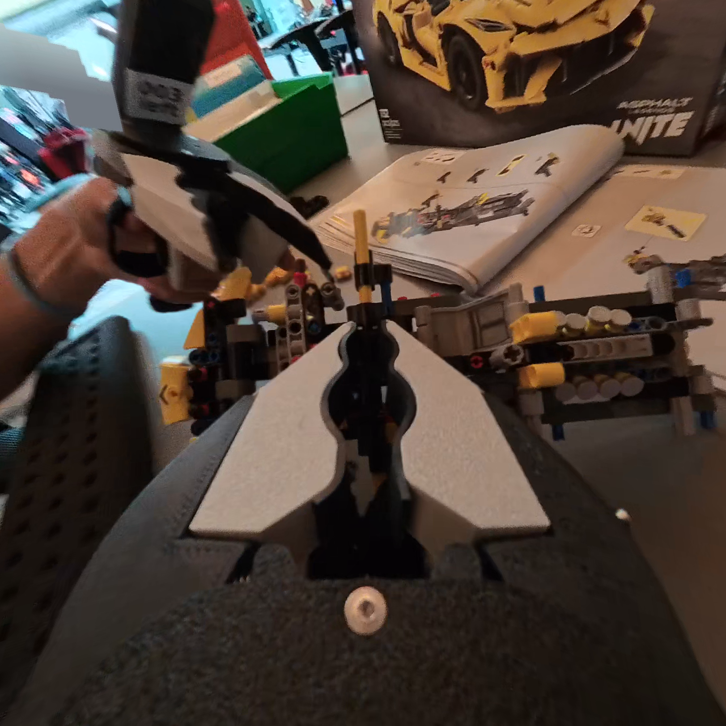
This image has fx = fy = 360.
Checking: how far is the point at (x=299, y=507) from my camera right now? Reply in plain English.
It's roughly 6.7 cm from the lens.
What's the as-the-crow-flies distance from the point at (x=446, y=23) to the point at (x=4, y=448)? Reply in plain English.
My estimate is 61.5 cm.
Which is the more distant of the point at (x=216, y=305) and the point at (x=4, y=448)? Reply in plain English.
Probably the point at (x=4, y=448).
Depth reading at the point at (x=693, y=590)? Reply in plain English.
Approximately 12.5 cm.
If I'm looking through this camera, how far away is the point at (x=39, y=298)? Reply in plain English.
Roughly 31.2 cm.
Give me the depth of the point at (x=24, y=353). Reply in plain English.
It's 34.9 cm away.
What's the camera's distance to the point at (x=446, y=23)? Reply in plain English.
35.7 cm.
